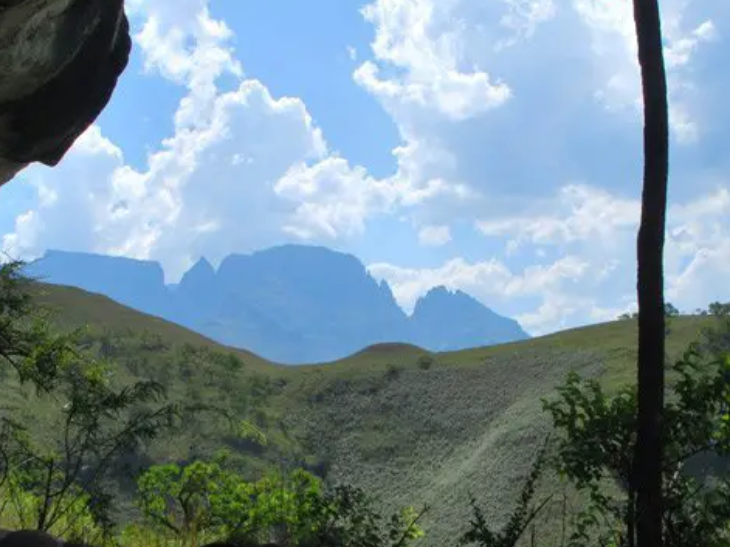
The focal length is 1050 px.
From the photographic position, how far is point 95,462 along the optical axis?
43.7ft

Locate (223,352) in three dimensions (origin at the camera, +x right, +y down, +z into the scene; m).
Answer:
(-4.06, 2.33, 30.80)

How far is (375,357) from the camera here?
4304 centimetres

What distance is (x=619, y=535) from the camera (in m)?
5.32

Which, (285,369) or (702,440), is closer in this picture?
(702,440)

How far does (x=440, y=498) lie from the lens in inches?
1037

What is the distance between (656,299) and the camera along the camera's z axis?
5461 millimetres

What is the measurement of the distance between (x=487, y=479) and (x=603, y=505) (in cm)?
2147

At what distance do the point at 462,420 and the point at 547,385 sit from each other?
341cm

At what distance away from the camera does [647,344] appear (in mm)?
5346

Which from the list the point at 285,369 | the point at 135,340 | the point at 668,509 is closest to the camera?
the point at 668,509

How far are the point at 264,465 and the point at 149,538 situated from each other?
15.2 meters

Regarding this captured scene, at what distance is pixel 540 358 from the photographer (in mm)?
38946

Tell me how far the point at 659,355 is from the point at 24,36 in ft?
12.1

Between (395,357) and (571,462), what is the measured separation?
123ft

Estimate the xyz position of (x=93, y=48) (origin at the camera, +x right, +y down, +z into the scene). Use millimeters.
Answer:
(-1691, -1396, 6869)

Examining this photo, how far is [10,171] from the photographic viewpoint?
23.8ft

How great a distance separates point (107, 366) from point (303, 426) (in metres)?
22.3

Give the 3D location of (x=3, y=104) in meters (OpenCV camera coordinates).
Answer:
(-2.06, -0.96, 6.28)

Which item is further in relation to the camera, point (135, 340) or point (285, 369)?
point (285, 369)

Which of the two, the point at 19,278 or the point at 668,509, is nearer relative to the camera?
the point at 668,509

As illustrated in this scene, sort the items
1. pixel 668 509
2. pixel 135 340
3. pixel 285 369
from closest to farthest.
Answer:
pixel 668 509 → pixel 135 340 → pixel 285 369

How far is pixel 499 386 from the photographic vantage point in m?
37.4
